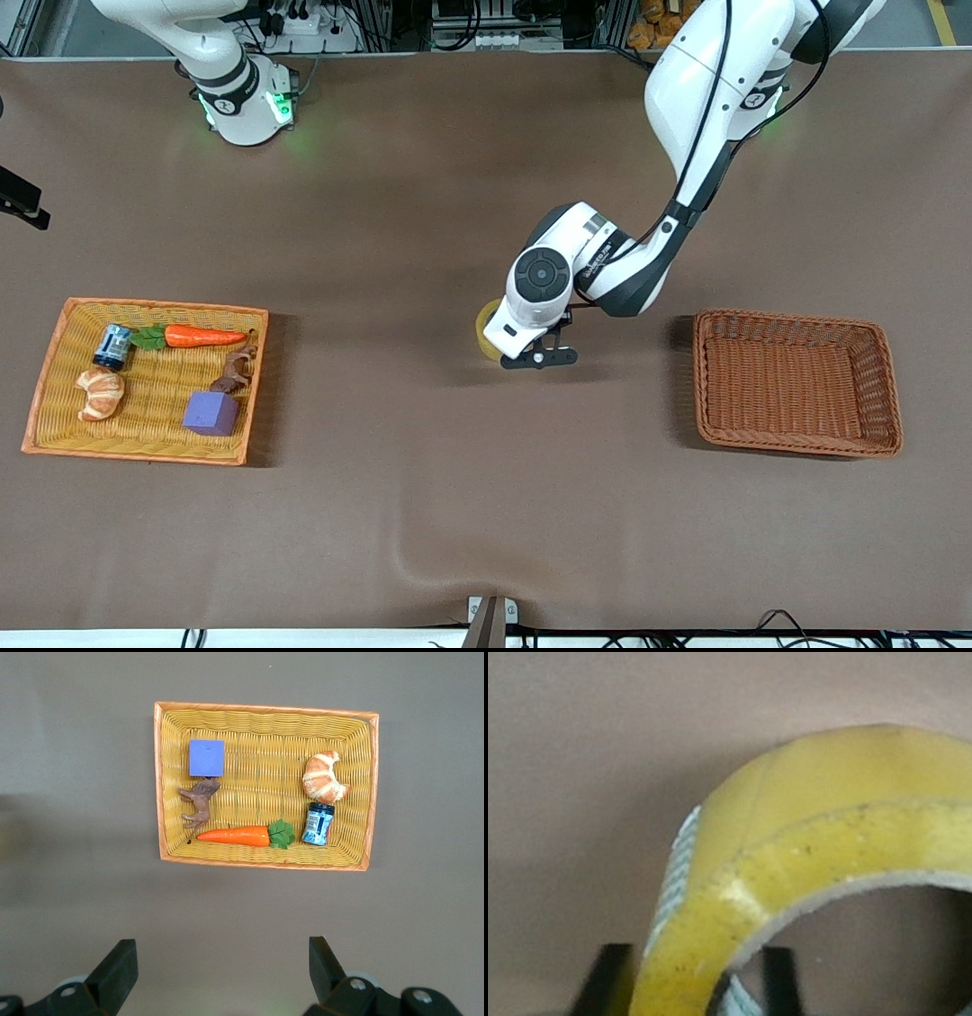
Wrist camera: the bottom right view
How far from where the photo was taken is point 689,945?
13.2 centimetres

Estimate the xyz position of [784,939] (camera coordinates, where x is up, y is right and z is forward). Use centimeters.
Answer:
(-2.7, 1.4, 18.5)

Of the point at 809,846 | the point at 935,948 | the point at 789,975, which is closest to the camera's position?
the point at 809,846

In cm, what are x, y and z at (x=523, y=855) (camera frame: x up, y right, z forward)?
(-0.5, -5.2, 17.8)

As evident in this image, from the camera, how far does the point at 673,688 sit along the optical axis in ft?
0.520

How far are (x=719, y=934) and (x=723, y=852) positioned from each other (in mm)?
15

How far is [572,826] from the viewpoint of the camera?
17.4 centimetres

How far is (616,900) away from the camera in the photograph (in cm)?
18.2

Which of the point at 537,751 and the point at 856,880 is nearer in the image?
the point at 856,880

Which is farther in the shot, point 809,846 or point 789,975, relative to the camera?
point 789,975

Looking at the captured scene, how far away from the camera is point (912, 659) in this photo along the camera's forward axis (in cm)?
15.4

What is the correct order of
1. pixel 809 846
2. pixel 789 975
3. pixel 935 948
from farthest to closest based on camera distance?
1. pixel 935 948
2. pixel 789 975
3. pixel 809 846

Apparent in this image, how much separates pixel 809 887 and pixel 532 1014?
4.24 inches

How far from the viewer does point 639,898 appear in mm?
182

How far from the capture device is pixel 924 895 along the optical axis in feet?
0.585

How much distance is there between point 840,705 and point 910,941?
0.066 metres

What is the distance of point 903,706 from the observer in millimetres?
158

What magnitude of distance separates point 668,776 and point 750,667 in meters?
0.033

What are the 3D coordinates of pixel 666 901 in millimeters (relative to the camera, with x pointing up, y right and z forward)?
(-14, -13, 149)

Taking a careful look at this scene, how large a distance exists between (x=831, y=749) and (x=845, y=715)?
15 millimetres

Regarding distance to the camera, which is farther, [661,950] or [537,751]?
[537,751]

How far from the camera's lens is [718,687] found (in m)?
0.158
